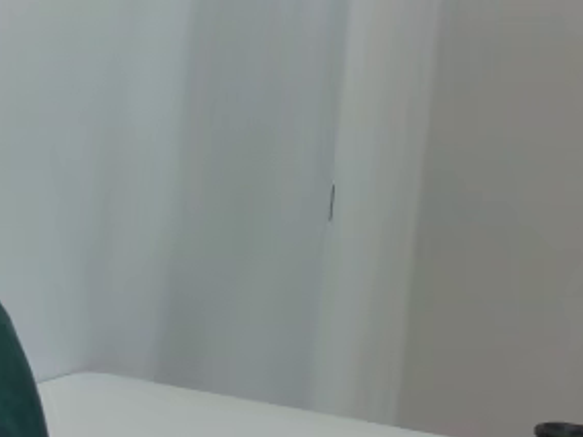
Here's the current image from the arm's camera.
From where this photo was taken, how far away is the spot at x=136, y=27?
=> 95.7 centimetres
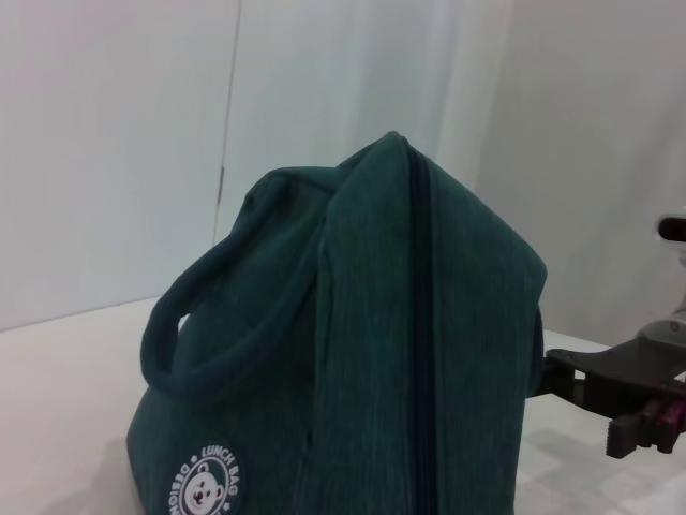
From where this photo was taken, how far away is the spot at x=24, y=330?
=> 56.4 centimetres
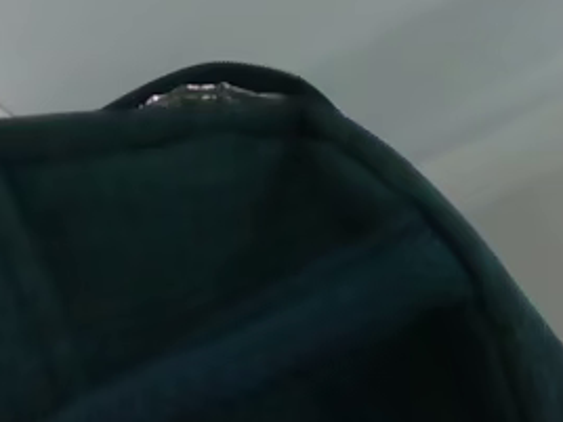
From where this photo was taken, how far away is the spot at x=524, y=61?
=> 109.8 centimetres
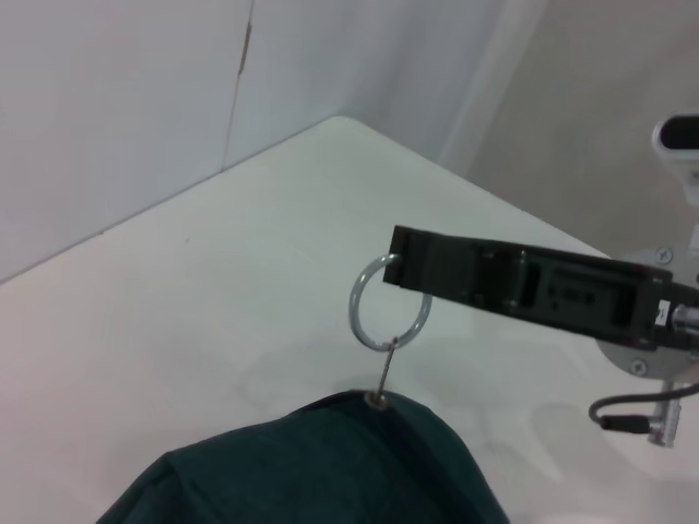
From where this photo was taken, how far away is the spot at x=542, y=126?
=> 140.7 centimetres
